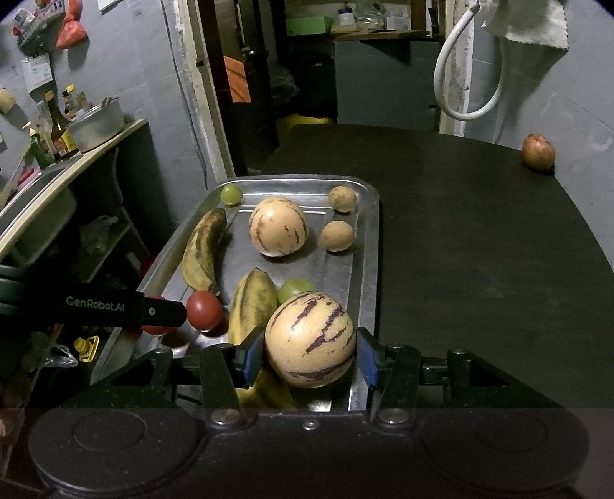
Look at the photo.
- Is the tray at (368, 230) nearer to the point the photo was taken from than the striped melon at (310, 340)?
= no
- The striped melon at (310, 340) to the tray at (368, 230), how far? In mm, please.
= 159
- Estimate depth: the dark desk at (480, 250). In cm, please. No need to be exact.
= 25
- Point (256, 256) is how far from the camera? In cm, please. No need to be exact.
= 27
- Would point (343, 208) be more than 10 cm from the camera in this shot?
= yes
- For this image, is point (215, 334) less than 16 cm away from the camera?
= no
